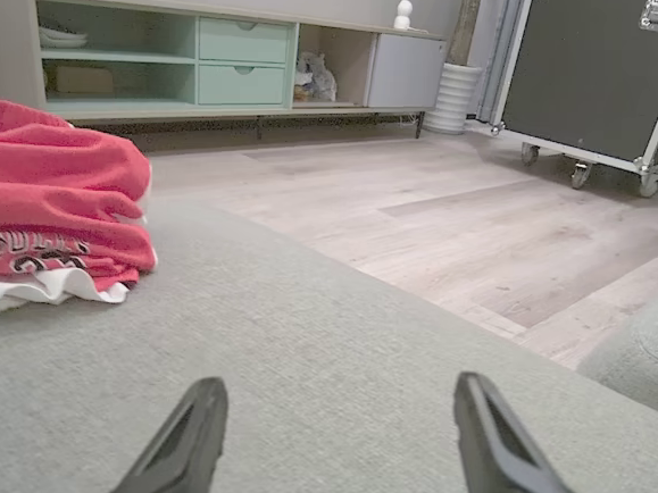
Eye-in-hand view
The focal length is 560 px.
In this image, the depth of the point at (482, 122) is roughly 12.2 feet.
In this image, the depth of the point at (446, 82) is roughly 10.7 feet.
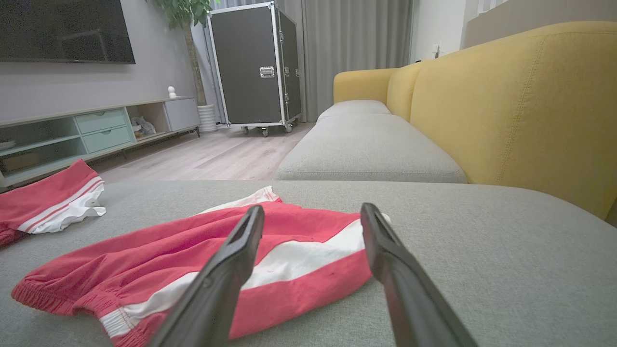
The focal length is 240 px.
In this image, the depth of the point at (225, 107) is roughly 9.1 feet.
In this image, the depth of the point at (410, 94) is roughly 5.2 feet.
